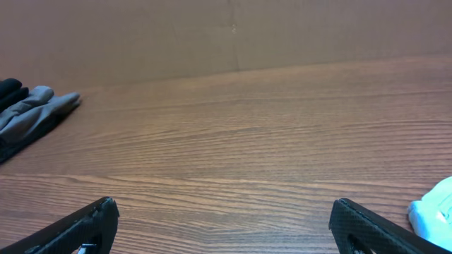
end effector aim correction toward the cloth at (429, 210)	19 centimeters to the right, then 9 centimeters down.
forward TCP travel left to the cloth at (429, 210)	9 centimeters.
